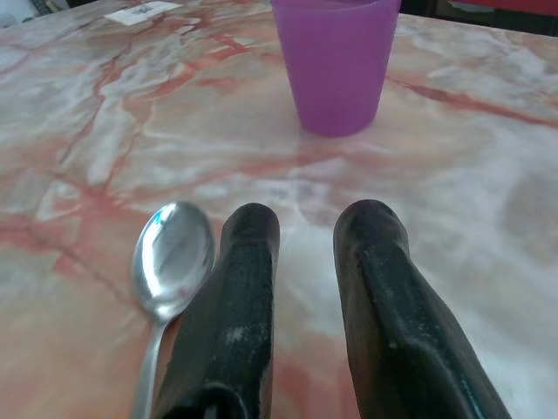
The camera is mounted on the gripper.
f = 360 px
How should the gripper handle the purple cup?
Grip it gently around its sides and keep it upright in case there is something in it.
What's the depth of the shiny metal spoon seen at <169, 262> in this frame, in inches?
5.6 inches
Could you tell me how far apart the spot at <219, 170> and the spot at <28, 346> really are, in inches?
4.6 inches
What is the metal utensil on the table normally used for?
It is normally used for stirring, scooping or eating food.
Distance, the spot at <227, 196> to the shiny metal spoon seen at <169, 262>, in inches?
2.1 inches
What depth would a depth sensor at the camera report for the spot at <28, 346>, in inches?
5.4 inches
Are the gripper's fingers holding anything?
No, they are empty.
